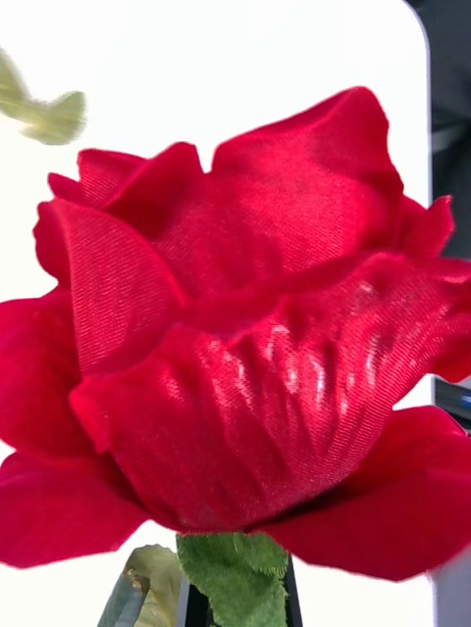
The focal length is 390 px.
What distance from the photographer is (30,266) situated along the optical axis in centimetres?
25.7

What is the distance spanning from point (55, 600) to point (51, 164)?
11.90 inches

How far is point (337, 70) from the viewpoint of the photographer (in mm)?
349

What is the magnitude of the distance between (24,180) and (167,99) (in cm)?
12.2

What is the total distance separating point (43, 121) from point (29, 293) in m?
0.12

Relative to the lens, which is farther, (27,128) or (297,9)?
(297,9)

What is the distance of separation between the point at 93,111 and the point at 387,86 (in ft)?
0.92

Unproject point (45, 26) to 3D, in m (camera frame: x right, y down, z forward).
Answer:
(-0.124, -0.194, 0.256)

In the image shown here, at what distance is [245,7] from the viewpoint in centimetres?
31.2

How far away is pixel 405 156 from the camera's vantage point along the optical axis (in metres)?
0.39

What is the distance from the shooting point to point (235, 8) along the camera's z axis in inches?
12.14

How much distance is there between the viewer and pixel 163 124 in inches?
11.43

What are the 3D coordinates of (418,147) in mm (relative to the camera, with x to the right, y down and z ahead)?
(192, -172, 391)

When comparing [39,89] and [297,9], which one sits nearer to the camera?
[39,89]

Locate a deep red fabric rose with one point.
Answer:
(236, 361)

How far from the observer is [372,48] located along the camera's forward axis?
1.191 ft

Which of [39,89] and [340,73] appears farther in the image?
[340,73]

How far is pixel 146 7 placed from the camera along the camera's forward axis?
28.2 cm
